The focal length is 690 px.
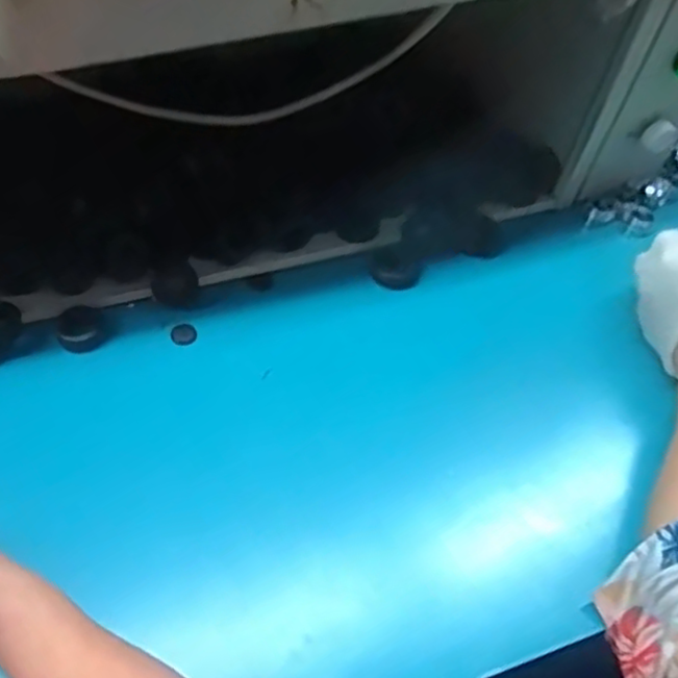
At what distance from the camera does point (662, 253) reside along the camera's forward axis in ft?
1.933

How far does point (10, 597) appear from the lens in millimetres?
331

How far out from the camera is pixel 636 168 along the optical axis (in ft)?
2.347

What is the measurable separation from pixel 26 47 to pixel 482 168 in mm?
456

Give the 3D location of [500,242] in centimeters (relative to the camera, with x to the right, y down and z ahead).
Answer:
(13.6, -8.8, 66.4)

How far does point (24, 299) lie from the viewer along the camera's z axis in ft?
1.741

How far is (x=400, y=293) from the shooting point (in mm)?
614

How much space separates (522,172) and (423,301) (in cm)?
19.8

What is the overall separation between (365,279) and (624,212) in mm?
274

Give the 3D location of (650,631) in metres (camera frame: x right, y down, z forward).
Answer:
(0.159, 0.155, 0.411)

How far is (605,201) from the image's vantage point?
720mm

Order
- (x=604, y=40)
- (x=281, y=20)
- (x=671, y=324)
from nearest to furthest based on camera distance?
(x=281, y=20) → (x=671, y=324) → (x=604, y=40)

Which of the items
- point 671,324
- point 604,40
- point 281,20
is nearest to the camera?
point 281,20

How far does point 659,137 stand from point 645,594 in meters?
0.430

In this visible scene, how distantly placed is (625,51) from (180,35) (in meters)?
0.386

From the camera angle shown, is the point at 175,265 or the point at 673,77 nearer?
the point at 175,265

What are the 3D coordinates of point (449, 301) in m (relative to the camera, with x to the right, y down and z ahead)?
(0.086, -0.033, 0.620)

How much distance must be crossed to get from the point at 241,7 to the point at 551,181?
0.408m

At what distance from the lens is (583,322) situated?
63.2 cm

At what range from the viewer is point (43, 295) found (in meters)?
0.537

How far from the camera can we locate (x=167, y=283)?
0.567m
